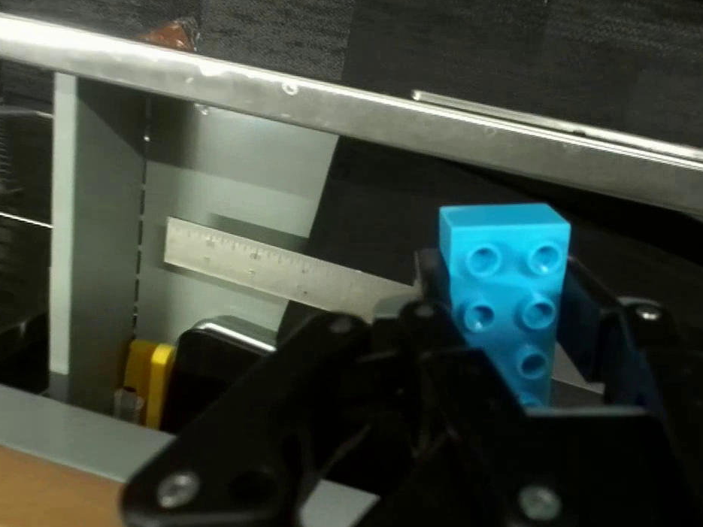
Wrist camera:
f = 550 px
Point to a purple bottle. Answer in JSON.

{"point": null}

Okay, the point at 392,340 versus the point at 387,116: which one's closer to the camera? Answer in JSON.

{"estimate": "point at 392,340"}

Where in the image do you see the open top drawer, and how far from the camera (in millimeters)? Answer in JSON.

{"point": [339, 107], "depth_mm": 249}

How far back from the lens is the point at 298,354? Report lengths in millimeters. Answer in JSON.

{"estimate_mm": 109}

